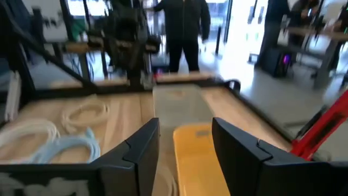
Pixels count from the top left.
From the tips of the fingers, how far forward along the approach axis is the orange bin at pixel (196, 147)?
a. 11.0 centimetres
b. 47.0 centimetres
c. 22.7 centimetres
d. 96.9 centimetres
c.

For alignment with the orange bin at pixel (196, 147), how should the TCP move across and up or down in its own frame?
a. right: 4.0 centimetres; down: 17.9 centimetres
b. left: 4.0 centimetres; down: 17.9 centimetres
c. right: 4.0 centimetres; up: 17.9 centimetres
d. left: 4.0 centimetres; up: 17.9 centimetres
a.

